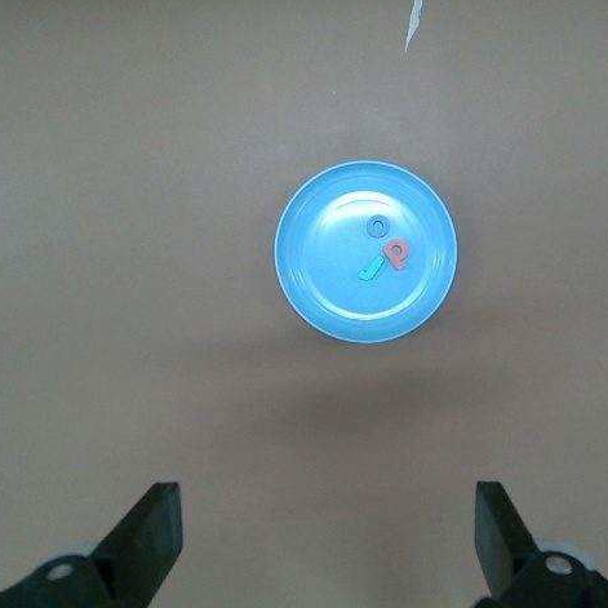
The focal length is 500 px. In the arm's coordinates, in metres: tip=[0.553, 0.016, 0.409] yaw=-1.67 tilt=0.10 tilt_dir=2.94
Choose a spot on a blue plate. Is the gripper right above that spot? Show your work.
Blue plate: pixel (364, 240)
Where the gripper would land: (356, 290)
Error right in the picture ≈ 0.011 m
Error up in the picture ≈ 0.055 m
Picture right, in the arm's axes = (cos(yaw), sin(yaw)) = (cos(-1.67), sin(-1.67)) = (-0.099, -0.995)
Picture up, in the arm's axes = (-sin(yaw), cos(yaw)) = (0.995, -0.099)
Move = error right · picture right + error up · picture up = 0.011 · (-0.099, -0.995) + 0.055 · (0.995, -0.099) = (0.054, -0.016) m
New position = tip + move = (0.553, 0.016) + (0.054, -0.016) = (0.607, 0.000) m
Distance to move = √(0.054² + (-0.016)²) = 0.056 m
Lined up (within 0.02 m)? 0.056 ≥ 0.02, so no
